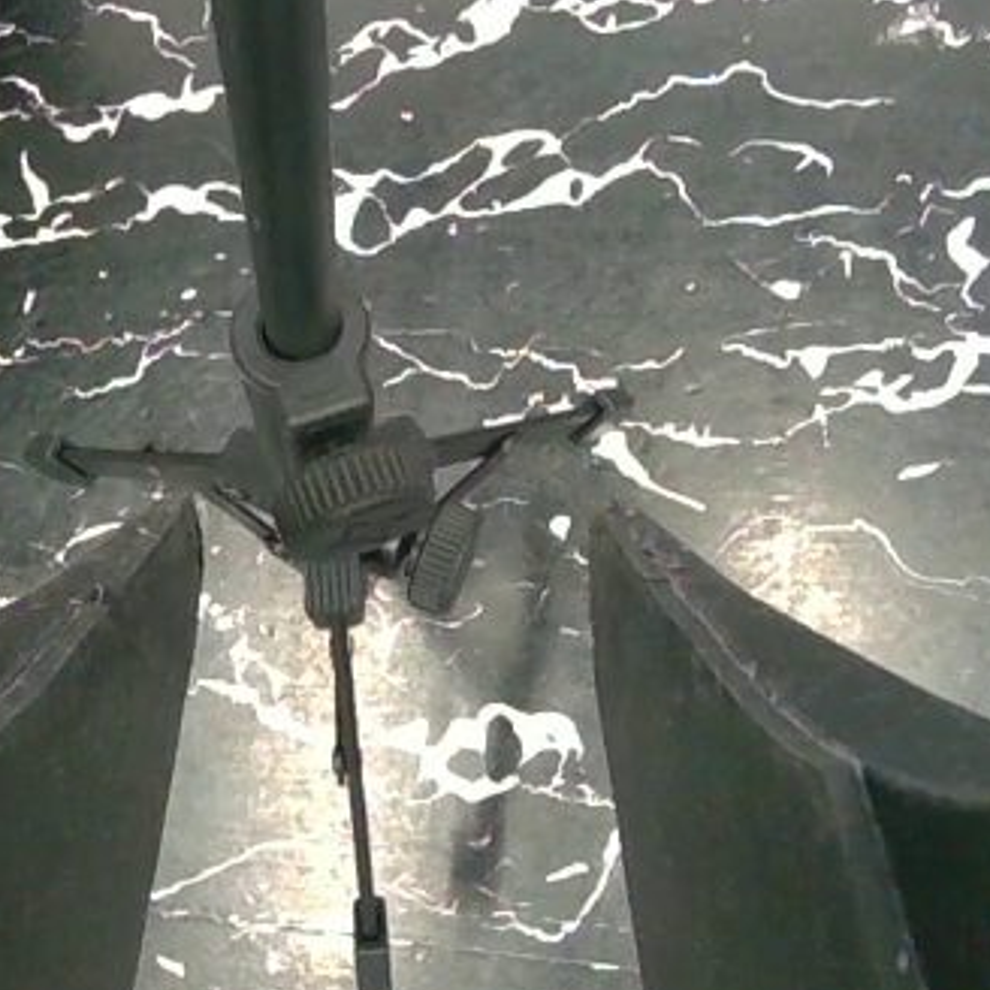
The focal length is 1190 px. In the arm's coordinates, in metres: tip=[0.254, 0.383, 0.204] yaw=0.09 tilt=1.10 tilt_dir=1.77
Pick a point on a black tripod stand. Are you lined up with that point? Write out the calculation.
Black tripod stand: pixel (336, 487)
Going straight down, the gripper lands at: (407, 535)
Gap right in the image ≈ -0.009 m
Gap up in the image ≈ 0.006 m
Image right, in the arm's axes = (cos(yaw), sin(yaw)) = (cos(0.09), sin(0.09)) = (0.996, 0.090)
Image up, in the arm's axes = (-sin(yaw), cos(yaw)) = (-0.090, 0.996)
Move = gap right * image right + gap up * image up = -0.009 * (0.996, 0.090) + 0.006 * (-0.090, 0.996) = (-0.010, 0.005) m
New position = tip + move = (0.254, 0.383) + (-0.010, 0.005) = (0.244, 0.388) m
Length of the move = sqrt((-0.010)^2 + 0.005^2) = 0.011 m
Lined up (within 0.02 m)? 0.011 < 0.02, so yes
